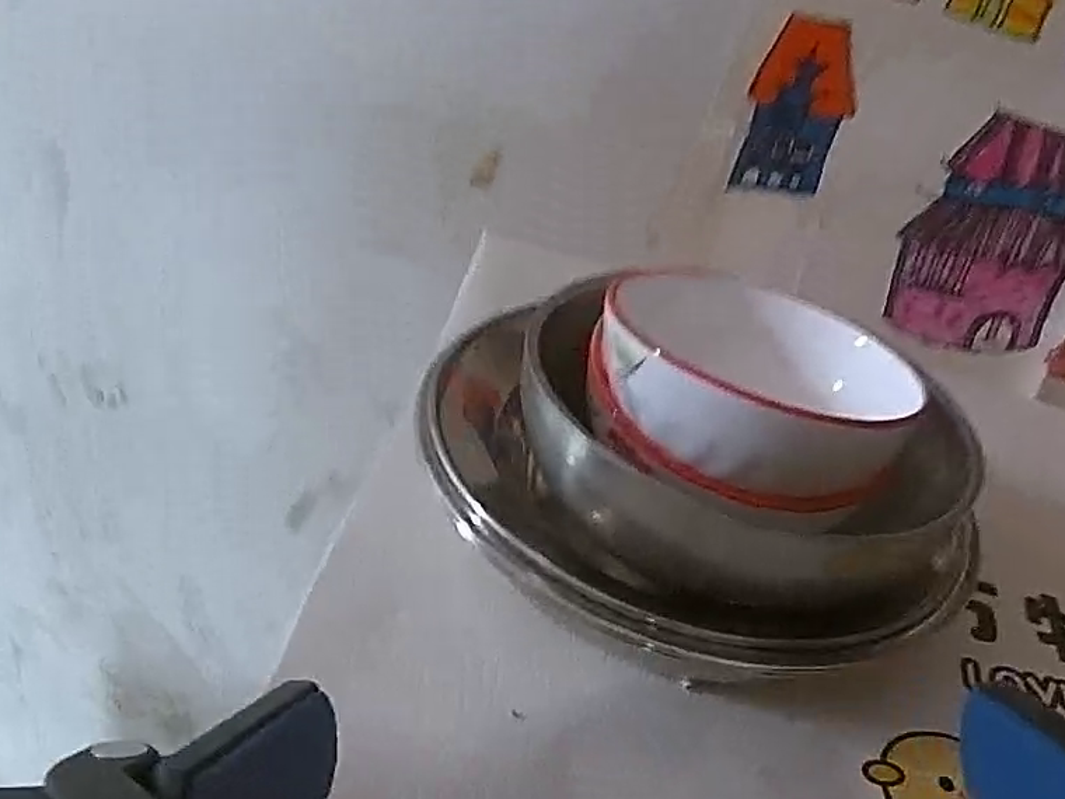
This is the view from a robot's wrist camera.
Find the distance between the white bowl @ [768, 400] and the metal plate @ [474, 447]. 8.2 cm
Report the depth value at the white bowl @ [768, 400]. 23.8 cm
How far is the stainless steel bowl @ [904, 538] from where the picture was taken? 24.5 cm
